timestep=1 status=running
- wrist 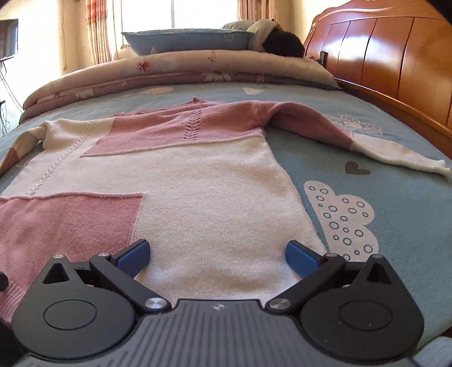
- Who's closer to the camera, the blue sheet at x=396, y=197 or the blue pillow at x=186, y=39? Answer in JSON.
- {"estimate": "blue sheet"}
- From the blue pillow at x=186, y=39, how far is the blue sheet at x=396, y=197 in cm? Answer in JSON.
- {"estimate_cm": 111.0}
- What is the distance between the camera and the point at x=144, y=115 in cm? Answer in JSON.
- {"estimate_cm": 38.4}
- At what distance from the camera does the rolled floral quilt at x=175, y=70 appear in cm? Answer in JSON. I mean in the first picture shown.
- {"estimate_cm": 85.5}
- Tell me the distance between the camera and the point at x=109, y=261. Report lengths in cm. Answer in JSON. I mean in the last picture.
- {"estimate_cm": 8.8}
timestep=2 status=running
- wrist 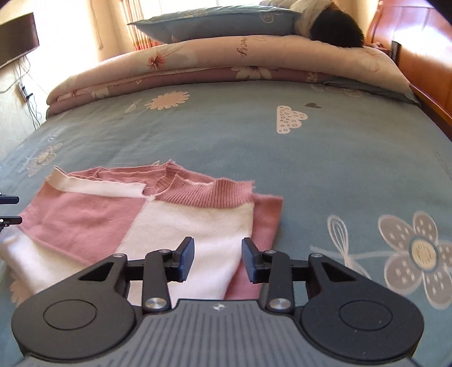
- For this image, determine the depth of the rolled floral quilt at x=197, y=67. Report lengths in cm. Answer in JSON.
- {"estimate_cm": 65.5}
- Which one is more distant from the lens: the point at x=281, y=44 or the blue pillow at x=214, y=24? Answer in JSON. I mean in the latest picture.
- {"estimate": "blue pillow at x=214, y=24"}
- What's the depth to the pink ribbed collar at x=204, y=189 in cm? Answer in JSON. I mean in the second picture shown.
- {"estimate_cm": 27.9}
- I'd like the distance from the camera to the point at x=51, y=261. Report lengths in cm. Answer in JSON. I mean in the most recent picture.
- {"estimate_cm": 22.8}
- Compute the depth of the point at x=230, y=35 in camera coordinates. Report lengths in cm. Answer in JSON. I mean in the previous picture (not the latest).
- {"estimate_cm": 85.2}
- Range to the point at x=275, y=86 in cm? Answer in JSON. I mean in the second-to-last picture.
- {"estimate_cm": 77.9}
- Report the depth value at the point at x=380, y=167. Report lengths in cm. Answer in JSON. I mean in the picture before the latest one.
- {"estimate_cm": 23.6}
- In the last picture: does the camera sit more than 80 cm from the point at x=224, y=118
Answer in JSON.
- {"estimate": false}
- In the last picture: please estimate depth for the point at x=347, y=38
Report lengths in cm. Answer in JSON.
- {"estimate_cm": 47.8}
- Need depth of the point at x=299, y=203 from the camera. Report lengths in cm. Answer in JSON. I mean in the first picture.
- {"estimate_cm": 18.0}
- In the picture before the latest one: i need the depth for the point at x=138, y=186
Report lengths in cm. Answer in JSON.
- {"estimate_cm": 20.9}
